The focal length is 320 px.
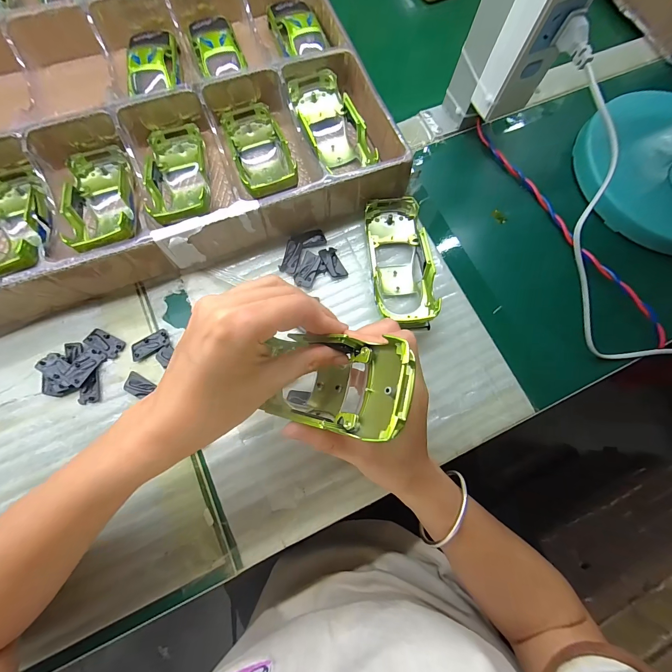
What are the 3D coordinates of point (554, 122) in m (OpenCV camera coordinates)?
(0.252, -0.247, 0.365)

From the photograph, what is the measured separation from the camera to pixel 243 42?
391mm

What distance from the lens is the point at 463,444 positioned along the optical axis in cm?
27.2

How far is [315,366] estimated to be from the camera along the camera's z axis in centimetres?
18.5

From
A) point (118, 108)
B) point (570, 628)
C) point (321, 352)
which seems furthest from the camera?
point (118, 108)

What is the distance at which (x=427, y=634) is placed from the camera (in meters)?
0.196

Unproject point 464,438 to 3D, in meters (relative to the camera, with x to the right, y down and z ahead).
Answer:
(0.112, 0.089, 0.273)

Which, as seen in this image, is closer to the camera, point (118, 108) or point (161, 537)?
point (161, 537)

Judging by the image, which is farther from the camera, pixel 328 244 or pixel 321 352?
pixel 328 244

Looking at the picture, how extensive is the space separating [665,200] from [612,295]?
0.134m

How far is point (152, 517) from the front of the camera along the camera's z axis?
0.828ft

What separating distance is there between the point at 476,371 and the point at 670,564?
1.482 ft

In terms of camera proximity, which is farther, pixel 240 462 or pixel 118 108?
pixel 118 108

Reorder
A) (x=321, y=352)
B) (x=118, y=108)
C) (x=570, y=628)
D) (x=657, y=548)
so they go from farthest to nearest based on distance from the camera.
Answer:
1. (x=657, y=548)
2. (x=118, y=108)
3. (x=570, y=628)
4. (x=321, y=352)

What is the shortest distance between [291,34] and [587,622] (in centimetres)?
61.4

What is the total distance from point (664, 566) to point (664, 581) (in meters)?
0.039

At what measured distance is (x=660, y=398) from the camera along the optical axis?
1.155 m

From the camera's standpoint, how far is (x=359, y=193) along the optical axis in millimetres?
296

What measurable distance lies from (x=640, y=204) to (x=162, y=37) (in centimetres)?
54.9

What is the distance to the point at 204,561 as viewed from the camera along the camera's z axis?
24.7 centimetres

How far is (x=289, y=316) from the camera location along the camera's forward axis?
0.536ft

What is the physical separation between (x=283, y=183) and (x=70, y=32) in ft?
1.067

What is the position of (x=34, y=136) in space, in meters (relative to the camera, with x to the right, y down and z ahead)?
(-0.277, -0.184, 0.291)
